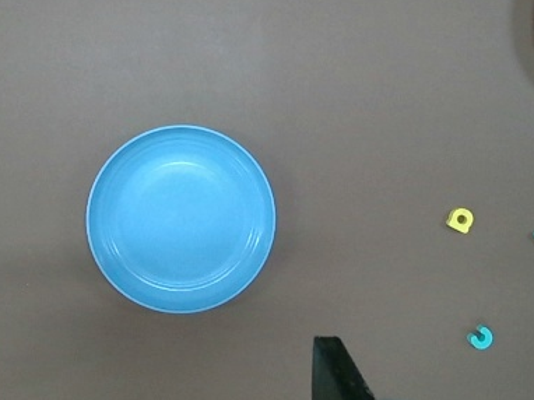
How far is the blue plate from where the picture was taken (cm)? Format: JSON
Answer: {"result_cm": 58.3}
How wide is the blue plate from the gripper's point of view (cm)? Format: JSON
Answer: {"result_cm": 19.7}
